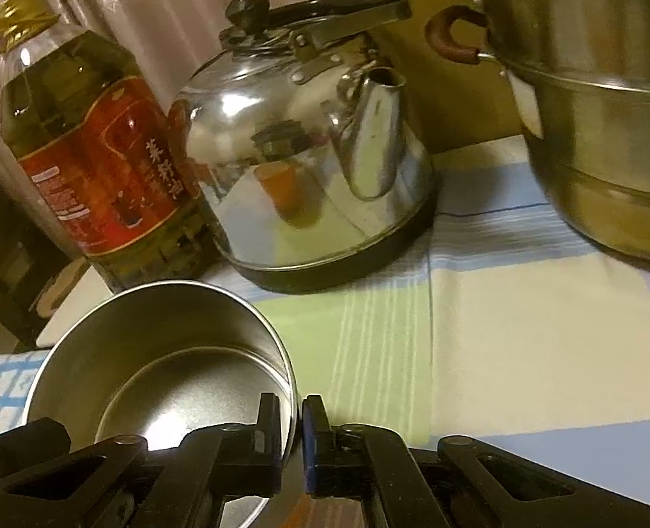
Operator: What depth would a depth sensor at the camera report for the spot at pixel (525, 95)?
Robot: roughly 31.1 cm
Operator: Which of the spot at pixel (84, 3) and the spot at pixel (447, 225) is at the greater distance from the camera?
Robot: the spot at pixel (84, 3)
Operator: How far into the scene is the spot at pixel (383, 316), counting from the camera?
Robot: roughly 37.6 cm
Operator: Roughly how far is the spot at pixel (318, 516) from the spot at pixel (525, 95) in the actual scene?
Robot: roughly 31.5 cm
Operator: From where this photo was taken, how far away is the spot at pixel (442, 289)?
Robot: roughly 37.1 cm
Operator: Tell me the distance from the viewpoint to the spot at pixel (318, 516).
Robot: roughly 25.7 cm
